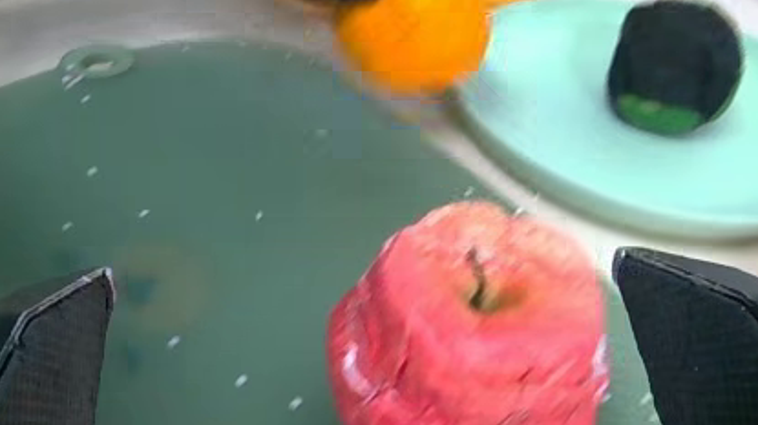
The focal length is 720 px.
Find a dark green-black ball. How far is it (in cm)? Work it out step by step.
Position in the image: (674, 73)
Endpoints: (658, 132), (695, 2)
Span in the image = √((695 − 658)² + (132 − 2)²) = 135 px
True span ≈ 6.0 cm
Depth = focal length × true span ÷ span in the image = 720 × 6.0 ÷ 135 = 32.0 cm
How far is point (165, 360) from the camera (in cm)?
23.3
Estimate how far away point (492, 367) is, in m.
0.164
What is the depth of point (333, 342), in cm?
19.3
